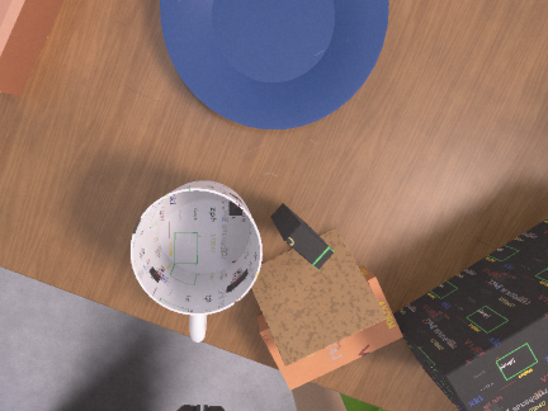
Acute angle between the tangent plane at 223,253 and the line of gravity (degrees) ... 90
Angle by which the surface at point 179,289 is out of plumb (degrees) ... 2
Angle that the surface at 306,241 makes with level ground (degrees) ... 0
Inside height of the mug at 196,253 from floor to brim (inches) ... 2.7
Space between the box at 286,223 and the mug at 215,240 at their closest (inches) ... 0.5
